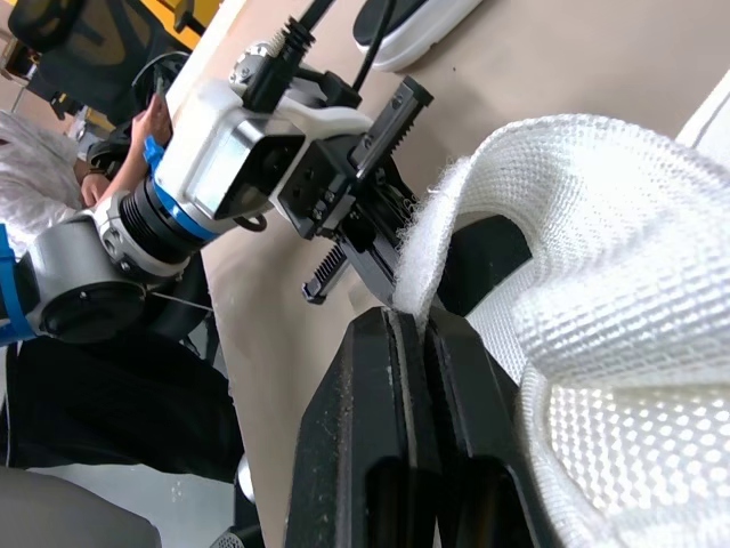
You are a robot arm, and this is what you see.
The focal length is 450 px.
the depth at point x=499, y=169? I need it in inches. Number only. 3.6
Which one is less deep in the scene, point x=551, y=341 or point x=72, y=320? point x=551, y=341
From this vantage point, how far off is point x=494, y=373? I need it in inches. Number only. 2.5
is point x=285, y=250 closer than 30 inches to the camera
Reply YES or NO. YES
